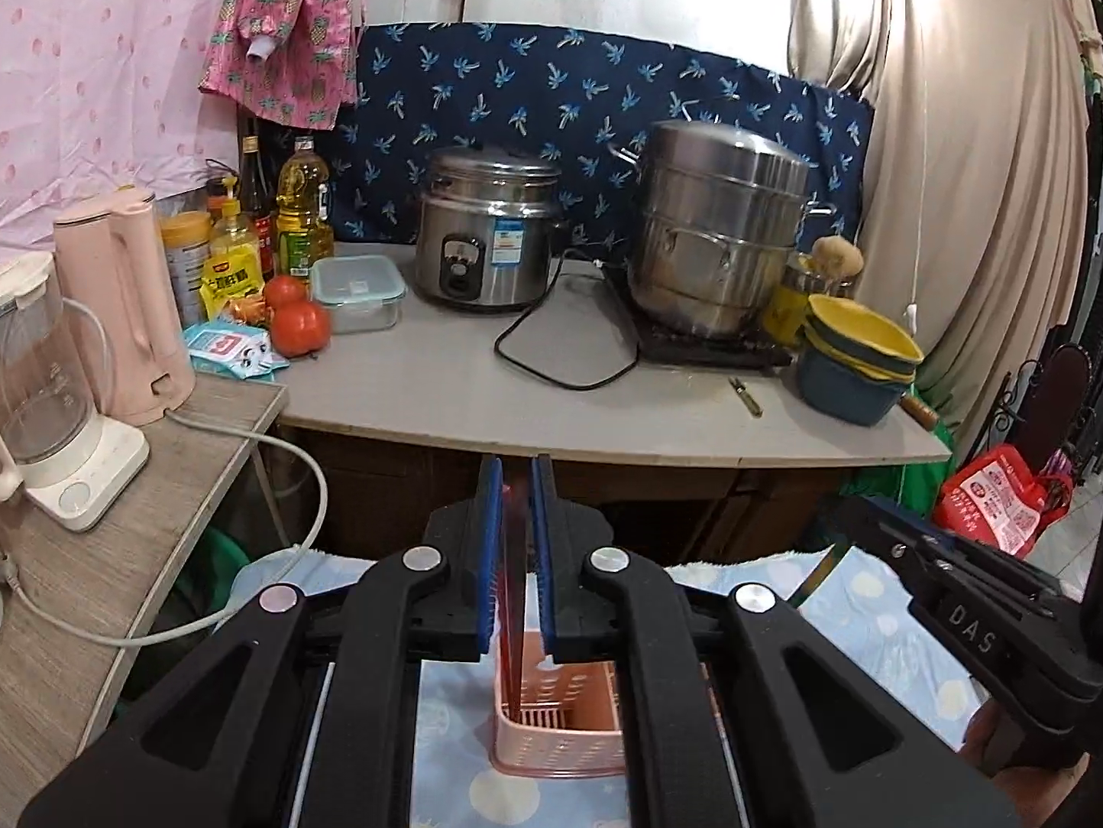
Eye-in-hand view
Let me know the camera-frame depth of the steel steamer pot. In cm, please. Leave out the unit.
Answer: 62.5
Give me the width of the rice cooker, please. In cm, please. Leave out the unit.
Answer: 22.6
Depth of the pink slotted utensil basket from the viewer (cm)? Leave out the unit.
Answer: 28.3
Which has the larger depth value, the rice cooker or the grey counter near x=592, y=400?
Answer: rice cooker
